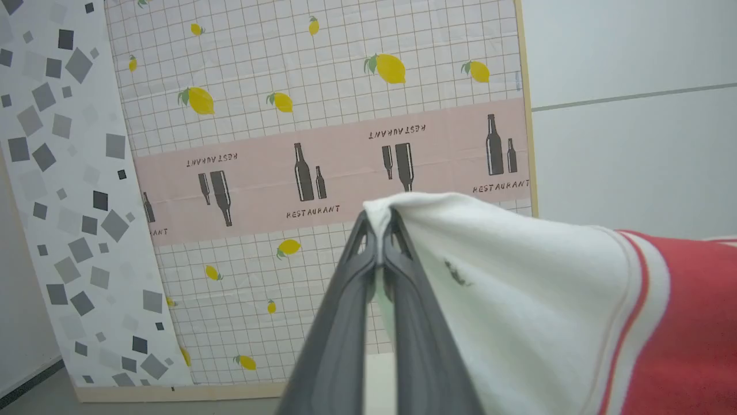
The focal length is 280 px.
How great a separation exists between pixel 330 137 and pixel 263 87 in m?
0.25

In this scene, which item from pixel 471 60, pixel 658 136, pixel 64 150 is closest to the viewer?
pixel 471 60

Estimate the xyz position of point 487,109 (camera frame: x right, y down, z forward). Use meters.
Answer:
(0.358, -0.259, 0.831)

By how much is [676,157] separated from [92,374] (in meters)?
2.42

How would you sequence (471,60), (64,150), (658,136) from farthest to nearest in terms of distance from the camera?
(658,136) → (64,150) → (471,60)

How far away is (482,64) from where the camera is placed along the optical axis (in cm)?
81.5

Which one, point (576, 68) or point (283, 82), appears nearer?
point (283, 82)

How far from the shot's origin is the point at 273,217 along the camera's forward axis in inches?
35.47

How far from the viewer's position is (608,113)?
98.8cm

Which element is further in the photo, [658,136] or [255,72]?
[658,136]

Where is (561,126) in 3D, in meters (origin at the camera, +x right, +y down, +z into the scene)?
(0.702, -0.254, 1.002)

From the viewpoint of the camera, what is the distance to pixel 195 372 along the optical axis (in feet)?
3.29

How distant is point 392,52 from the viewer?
0.82 meters

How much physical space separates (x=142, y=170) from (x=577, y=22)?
156.7 cm

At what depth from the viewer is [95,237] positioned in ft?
3.09

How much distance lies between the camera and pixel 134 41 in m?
0.84

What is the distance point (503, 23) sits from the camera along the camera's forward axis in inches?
31.43

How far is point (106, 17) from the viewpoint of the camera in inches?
32.59

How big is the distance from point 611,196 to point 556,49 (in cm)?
58.3

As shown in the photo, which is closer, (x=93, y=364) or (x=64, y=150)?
(x=64, y=150)

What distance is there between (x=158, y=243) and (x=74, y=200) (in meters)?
0.34

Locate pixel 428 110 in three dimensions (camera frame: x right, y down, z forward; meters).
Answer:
(0.180, -0.256, 0.837)

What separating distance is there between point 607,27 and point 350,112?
0.96 meters
